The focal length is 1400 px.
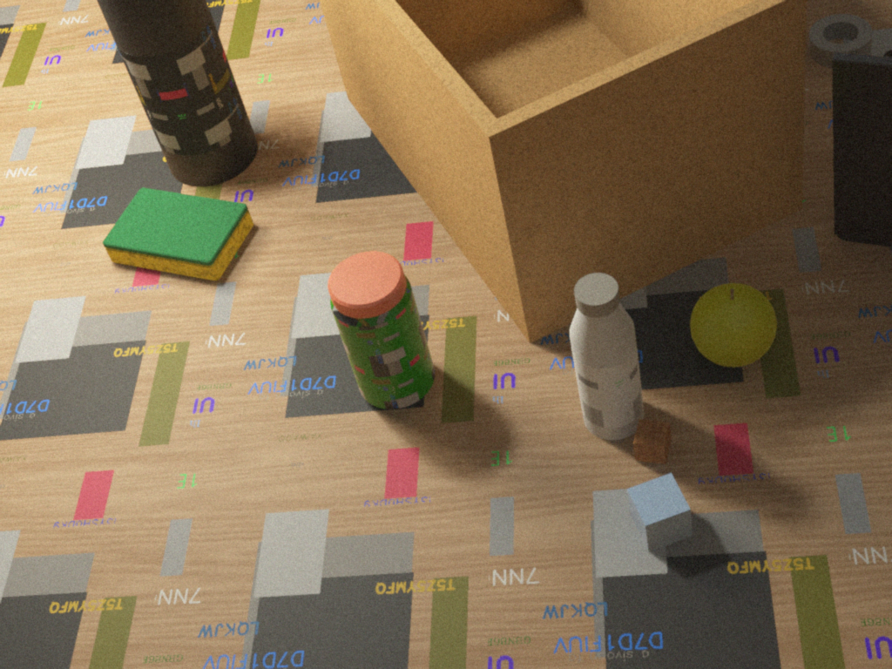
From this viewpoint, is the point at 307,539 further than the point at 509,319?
No

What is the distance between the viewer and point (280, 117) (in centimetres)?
137.5

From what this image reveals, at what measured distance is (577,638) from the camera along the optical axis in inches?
37.32

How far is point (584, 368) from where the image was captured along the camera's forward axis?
996 millimetres

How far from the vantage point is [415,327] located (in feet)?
3.470

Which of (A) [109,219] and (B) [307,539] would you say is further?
(A) [109,219]

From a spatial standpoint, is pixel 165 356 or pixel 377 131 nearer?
pixel 165 356

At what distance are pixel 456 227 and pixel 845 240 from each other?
0.320 metres

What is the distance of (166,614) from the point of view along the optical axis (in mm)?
1018

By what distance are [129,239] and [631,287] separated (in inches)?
17.79

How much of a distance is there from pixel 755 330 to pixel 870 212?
15.0cm

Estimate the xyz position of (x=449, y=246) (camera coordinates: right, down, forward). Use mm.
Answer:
(3, -76, 1215)

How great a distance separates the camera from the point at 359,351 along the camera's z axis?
3.454 feet

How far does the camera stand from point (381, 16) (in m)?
1.096

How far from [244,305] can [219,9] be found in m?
0.451

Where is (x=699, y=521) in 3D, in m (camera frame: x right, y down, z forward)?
(0.180, 0.132, 0.991)

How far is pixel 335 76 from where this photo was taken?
1.402 meters
